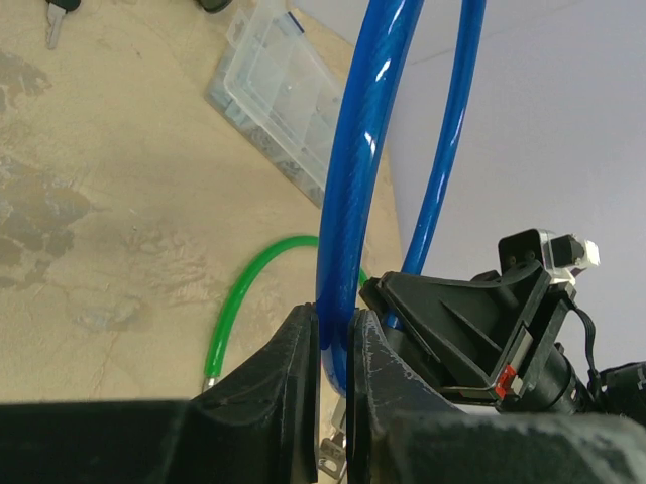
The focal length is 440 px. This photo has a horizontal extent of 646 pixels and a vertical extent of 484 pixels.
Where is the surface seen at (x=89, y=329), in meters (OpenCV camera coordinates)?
(-0.154, 0.058, 0.301)

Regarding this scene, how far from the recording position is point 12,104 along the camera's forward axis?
284mm

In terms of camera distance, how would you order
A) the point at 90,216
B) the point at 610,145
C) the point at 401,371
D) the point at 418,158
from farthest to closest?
the point at 418,158
the point at 610,145
the point at 90,216
the point at 401,371

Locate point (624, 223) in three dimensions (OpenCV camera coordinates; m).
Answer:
(0.414, -0.026, 0.561)

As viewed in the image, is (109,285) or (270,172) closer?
(109,285)

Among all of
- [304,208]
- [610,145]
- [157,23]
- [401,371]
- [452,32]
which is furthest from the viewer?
[452,32]

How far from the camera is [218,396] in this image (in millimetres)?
75

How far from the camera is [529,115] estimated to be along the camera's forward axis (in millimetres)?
634

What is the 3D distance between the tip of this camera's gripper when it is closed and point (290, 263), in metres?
0.329

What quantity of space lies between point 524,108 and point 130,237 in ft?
1.900

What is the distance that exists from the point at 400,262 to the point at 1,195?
1.730ft

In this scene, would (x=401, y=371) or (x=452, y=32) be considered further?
(x=452, y=32)

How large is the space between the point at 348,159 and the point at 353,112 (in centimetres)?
1.2

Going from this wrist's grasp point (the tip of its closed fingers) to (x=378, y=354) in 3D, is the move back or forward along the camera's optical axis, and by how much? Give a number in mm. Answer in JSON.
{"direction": "back", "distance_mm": 51}

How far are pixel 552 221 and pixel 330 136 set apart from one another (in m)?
0.360

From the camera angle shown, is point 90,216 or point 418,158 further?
point 418,158

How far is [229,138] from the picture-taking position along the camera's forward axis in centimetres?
42.9

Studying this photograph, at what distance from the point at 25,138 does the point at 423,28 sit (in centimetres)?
56.0

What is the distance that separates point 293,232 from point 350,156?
37.8 centimetres

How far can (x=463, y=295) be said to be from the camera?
0.828 feet

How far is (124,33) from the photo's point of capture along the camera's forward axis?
353mm

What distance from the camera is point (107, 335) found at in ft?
1.017

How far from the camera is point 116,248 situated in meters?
0.324

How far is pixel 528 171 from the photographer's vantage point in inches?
24.98

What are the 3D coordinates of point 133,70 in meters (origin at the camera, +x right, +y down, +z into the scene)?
(-0.148, -0.135, 0.355)

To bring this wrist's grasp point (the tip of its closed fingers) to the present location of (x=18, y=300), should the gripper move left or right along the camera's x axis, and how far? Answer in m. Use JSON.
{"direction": "left", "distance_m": 0.185}

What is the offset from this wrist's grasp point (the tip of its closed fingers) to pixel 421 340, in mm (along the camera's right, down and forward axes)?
(50, 30, 93)
